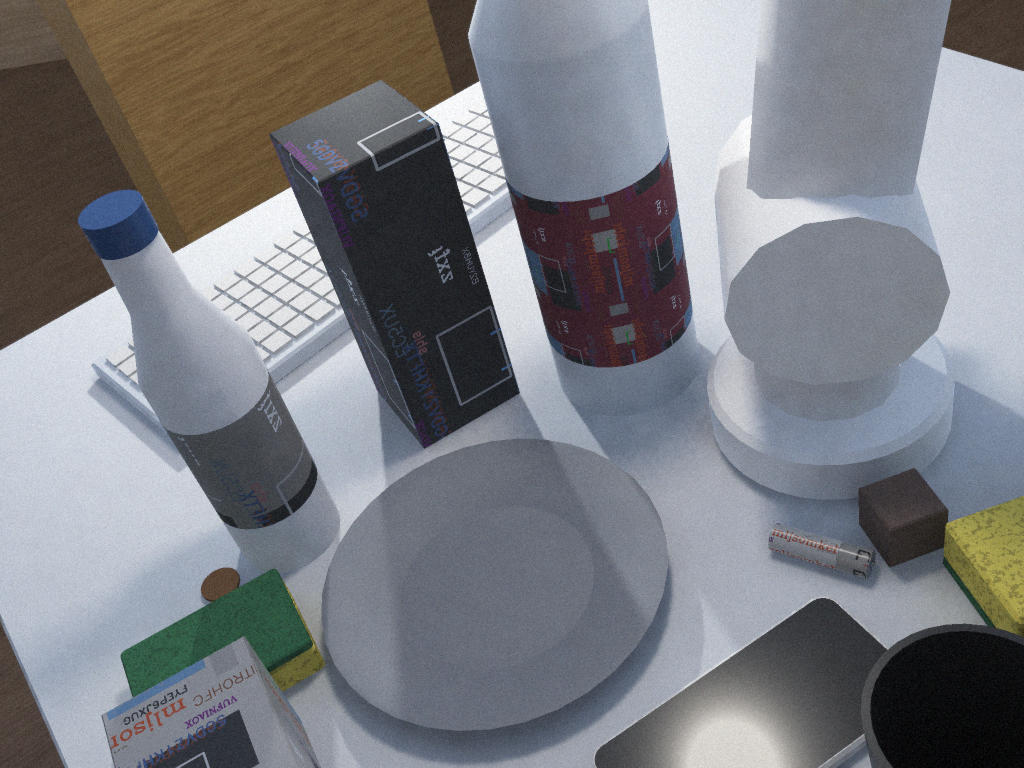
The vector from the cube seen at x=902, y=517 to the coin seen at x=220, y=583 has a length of 37 centimetres.
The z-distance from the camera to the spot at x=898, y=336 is 51 centimetres.
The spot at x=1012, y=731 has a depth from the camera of 41 centimetres.
